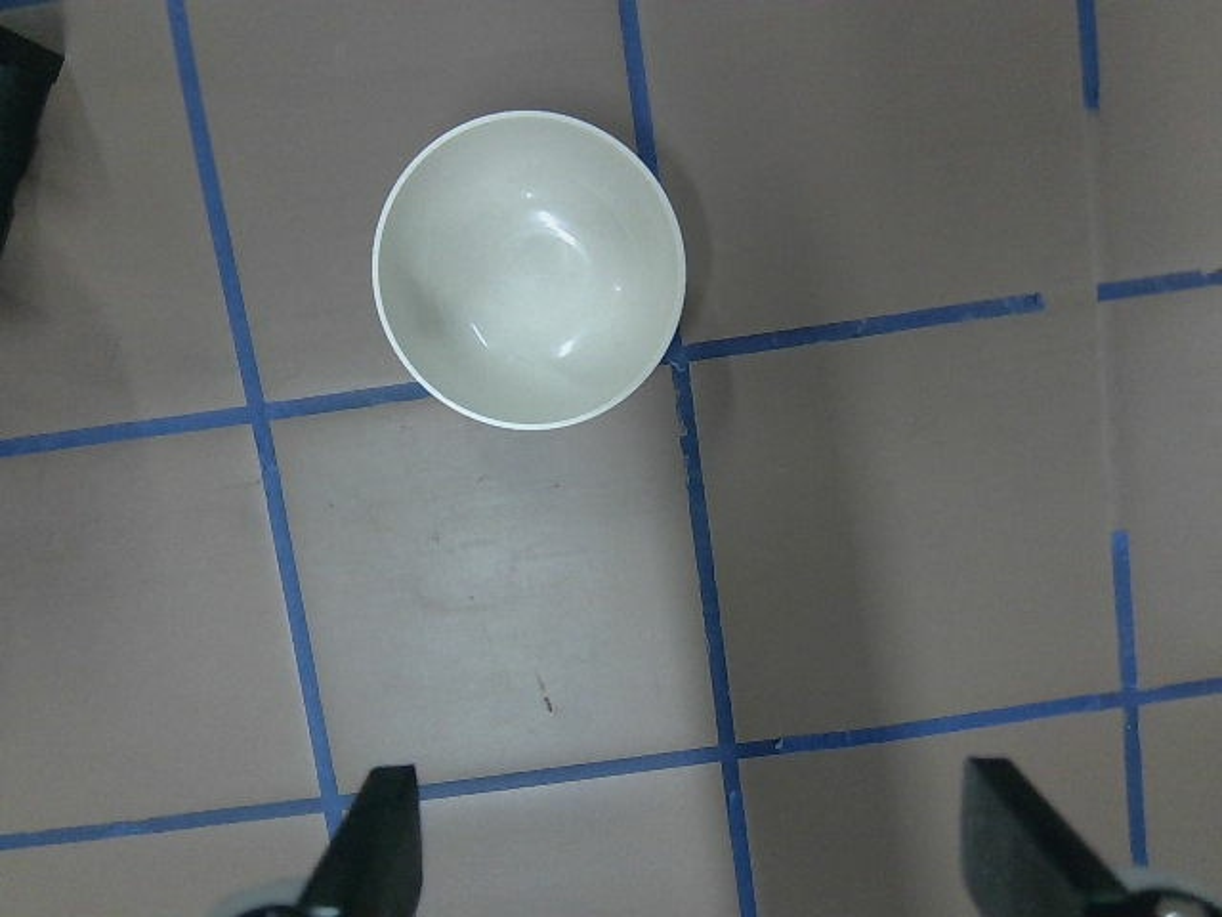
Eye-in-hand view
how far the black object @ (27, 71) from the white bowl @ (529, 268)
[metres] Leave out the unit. 0.280
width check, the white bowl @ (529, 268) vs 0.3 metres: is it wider no
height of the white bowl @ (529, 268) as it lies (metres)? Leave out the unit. 0.053
